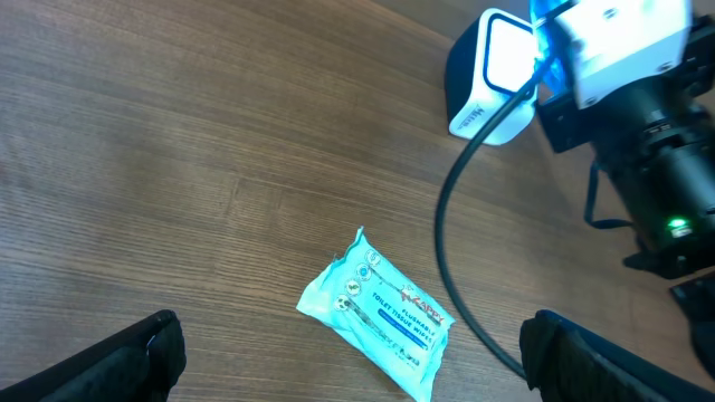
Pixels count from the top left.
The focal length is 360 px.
Q1. fingertips to the crinkled packet, forward component along the approach axis only, in mm? No need to be exact. Number only.
A1. 147

Q2. Is the crinkled packet left or right of the gripper, and by how much, in mm? No need to be exact.
A2. right by 4

